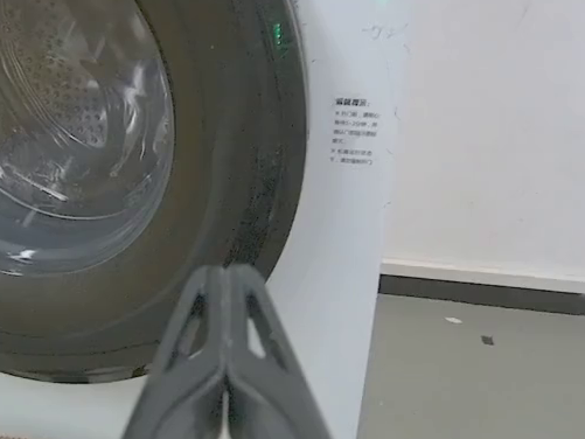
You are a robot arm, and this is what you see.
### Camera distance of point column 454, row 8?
0.862 m

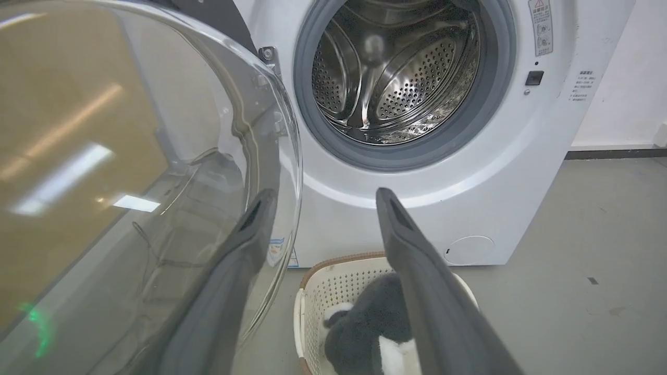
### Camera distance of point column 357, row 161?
0.500 m

